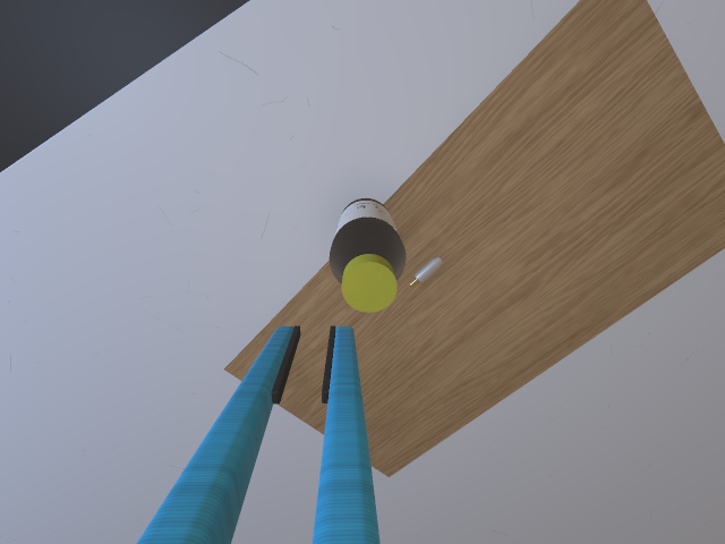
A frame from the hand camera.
Prompt: Camera-to-spot at pixel x=508, y=122 range?
a) 147 mm
b) 265 mm
Response: b

Prompt: which one is more distant the bottle located at x=367, y=270 or the plug located at x=427, y=271
a) the bottle
b) the plug
Response: b

Prompt: What's the distance from my viewpoint to the spot at pixel x=120, y=397?
a) 209 mm
b) 383 mm
c) 114 mm
d) 704 mm
Response: b

Prompt: Quick one: depth of the spot at pixel x=14, y=472?
a) 271 mm
b) 436 mm
c) 169 mm
Response: b

Prompt: the depth at the spot at pixel x=638, y=103?
a) 735 mm
b) 260 mm
c) 437 mm
Response: b

Prompt: What is the true 3D distance from the plug located at x=427, y=271 to the bottle located at x=367, y=270?
a) 48 mm
b) 26 mm
c) 163 mm
d) 88 mm
Response: c

Prompt: Roughly how far is the spot at pixel x=120, y=397 from the spot at pixel x=14, y=472 in the actual scene?
a) 128 mm
b) 243 mm
Response: b

Prompt: Tell me the distance between the spot at pixel x=638, y=103 and the spot at pixel x=504, y=407.
a) 2838 mm
b) 1419 mm
c) 355 mm
d) 709 mm
Response: c

